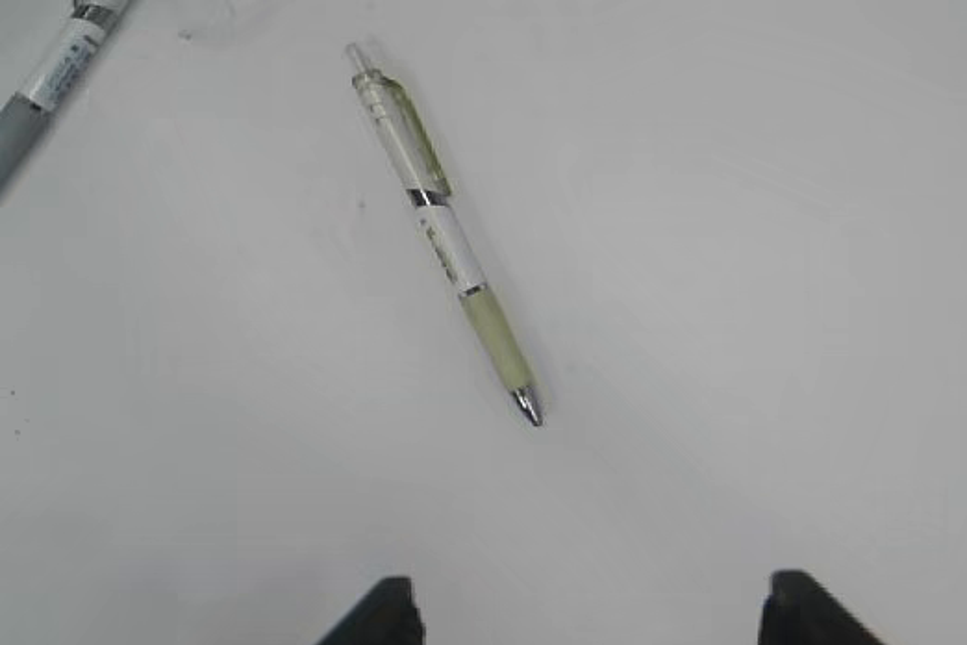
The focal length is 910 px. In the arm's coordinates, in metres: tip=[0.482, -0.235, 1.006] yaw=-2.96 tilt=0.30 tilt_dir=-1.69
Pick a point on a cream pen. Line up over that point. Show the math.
Cream pen: pixel (447, 230)
Spot straight below the gripper: (522, 400)
Gap right in the picture ~ -0.025 m
Gap up in the picture ~ 0.061 m
Picture right, in the arm's axes = (cos(yaw), sin(yaw)) = (cos(-2.96), sin(-2.96)) = (-0.984, -0.181)
Picture up, in the arm's axes = (-sin(yaw), cos(yaw)) = (0.181, -0.984)
Move = gap right * picture right + gap up * picture up = -0.025 * (-0.984, -0.181) + 0.061 * (0.181, -0.984) = (0.036, -0.055) m
New position = tip + move = (0.482, -0.235) + (0.036, -0.055) = (0.518, -0.290) m
Distance to move = sqrt(0.036**2 + (-0.055)**2) = 0.066 m
Lined up before the move (within 0.02 m)? 0.066 >= 0.02, so no
